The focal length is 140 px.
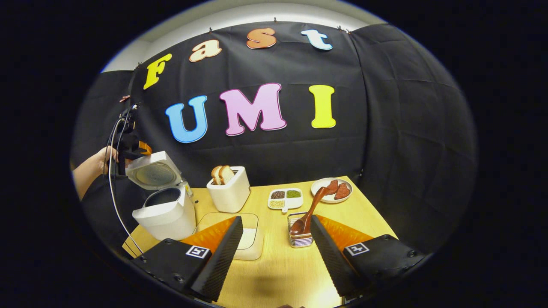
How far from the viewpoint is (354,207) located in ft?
1.513

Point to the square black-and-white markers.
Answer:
(198, 251)

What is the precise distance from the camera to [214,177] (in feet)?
1.757

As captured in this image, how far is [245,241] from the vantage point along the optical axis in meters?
0.377

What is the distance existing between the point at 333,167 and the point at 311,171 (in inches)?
6.60

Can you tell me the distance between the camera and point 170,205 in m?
0.338

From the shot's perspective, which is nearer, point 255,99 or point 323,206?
point 323,206

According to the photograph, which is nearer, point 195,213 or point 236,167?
point 195,213

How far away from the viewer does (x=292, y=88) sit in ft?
2.347

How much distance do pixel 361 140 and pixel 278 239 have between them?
881 millimetres

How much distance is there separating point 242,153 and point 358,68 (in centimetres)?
111.5

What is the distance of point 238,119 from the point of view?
0.751 metres

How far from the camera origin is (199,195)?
70.5 centimetres

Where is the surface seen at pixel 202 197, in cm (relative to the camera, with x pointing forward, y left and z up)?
(68.3, 41.7, -26.3)

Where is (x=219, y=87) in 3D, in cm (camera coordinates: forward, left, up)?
(67.8, 32.8, 47.0)

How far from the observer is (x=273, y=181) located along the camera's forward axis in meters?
0.876

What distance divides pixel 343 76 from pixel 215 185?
1.058m
